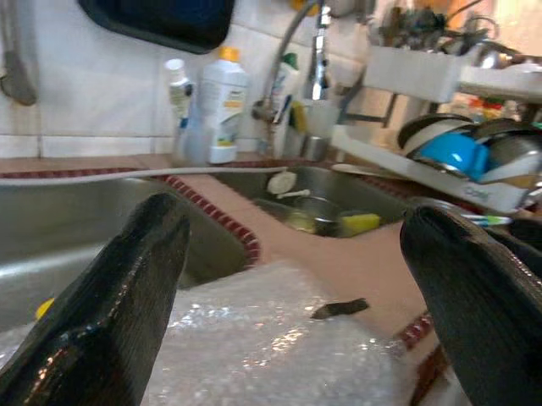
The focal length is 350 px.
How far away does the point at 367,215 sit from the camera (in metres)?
0.783

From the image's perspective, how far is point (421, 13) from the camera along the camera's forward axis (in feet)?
2.323

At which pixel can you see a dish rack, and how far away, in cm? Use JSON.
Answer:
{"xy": [440, 75], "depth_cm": 73.1}

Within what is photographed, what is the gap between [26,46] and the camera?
495 millimetres

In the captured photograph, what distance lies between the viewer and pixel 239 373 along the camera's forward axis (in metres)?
0.235

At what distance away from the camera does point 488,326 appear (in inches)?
2.62

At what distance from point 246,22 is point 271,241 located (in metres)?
0.504

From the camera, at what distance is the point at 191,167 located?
24.74 inches

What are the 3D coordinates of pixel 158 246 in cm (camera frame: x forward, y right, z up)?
(7.5, -2.5, -1.0)

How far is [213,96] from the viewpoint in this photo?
0.664 m

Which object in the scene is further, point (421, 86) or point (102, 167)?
point (421, 86)

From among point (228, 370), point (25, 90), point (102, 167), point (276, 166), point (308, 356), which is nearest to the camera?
point (228, 370)

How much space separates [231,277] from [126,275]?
282 mm

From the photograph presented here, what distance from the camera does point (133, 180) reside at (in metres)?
0.579

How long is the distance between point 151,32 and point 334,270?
490 millimetres

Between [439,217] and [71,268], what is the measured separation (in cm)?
60.0

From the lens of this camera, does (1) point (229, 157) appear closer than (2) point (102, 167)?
No

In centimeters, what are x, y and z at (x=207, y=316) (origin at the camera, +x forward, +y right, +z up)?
(26.9, -5.1, -9.3)
